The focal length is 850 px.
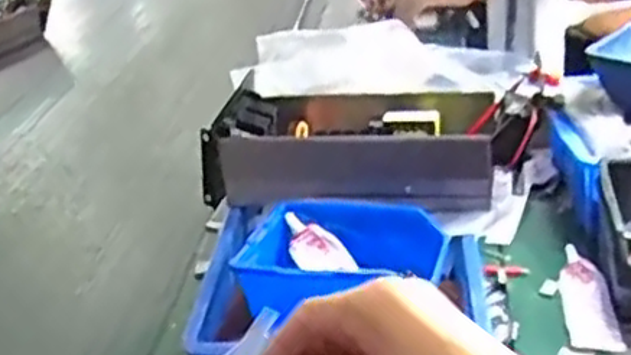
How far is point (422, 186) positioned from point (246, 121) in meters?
0.15

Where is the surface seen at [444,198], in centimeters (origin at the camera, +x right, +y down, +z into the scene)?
(10.1, 1.7, 67.5)

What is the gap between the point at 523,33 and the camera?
0.84 meters

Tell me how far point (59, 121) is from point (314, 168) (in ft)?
1.94

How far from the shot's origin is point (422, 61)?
79.2cm

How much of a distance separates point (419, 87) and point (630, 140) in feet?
0.61

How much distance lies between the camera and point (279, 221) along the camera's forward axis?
0.65 meters

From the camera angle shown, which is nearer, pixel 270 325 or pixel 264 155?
pixel 270 325

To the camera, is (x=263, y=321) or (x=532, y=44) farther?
(x=532, y=44)

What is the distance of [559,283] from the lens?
28.28 inches

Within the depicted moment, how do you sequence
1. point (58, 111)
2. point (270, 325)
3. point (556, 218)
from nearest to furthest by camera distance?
1. point (270, 325)
2. point (556, 218)
3. point (58, 111)

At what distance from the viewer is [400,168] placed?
670mm

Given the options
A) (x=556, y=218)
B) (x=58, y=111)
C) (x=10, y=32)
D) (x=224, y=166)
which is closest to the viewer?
(x=224, y=166)

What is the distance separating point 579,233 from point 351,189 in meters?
0.25

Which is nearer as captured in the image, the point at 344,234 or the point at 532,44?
the point at 344,234

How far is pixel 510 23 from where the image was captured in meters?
0.84

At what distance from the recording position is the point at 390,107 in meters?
0.74

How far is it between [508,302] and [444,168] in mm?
129

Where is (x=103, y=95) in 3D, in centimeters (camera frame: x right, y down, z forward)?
(-30.8, -11.8, 122.5)

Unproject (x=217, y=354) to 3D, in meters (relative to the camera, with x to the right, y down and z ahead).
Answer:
(-0.063, 0.114, 0.545)

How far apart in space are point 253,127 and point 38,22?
1.01 meters

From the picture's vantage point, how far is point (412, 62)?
0.79m

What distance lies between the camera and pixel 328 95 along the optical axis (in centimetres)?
76.9
